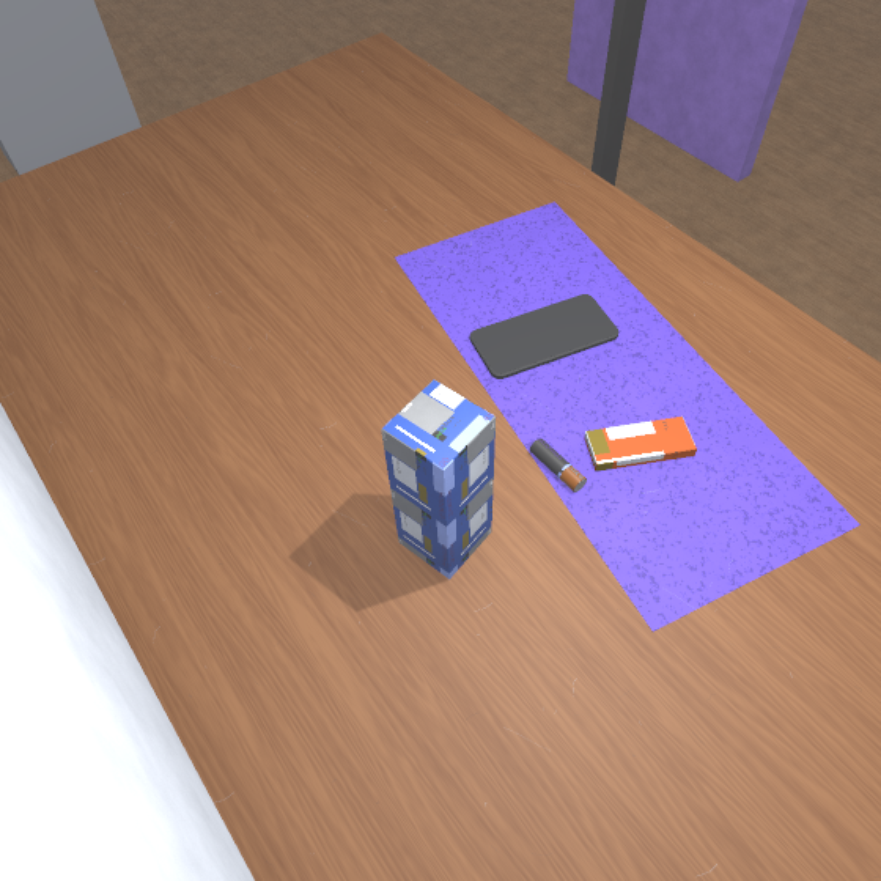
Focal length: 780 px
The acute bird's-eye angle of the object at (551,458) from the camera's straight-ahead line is 36°.
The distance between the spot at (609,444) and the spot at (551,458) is 6.4 centimeters.
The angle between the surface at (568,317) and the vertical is 90°.
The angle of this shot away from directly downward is 36°.
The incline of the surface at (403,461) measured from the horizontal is 90°.
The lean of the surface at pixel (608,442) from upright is 90°.
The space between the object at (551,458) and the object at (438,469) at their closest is 9.0 centimeters.
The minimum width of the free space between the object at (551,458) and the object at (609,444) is 1.9 centimeters.
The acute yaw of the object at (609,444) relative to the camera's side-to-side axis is 9°.
